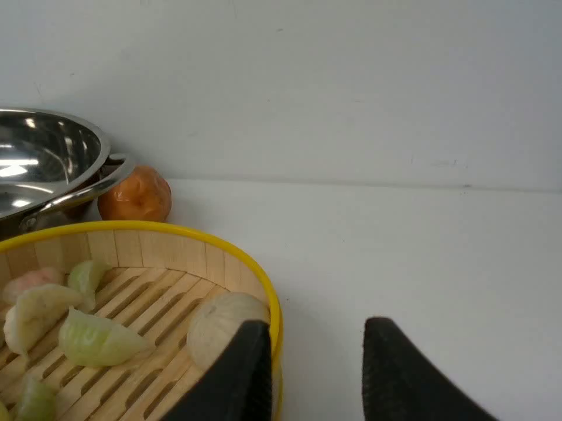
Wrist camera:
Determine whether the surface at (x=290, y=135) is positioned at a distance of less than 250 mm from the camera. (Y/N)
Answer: N
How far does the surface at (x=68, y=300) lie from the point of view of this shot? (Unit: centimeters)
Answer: It's roughly 36.9 cm from the lens.
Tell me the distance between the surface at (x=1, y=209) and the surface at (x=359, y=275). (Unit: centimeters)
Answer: My estimate is 36.0 cm.
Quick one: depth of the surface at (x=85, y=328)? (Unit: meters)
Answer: It's roughly 0.324 m from the lens.
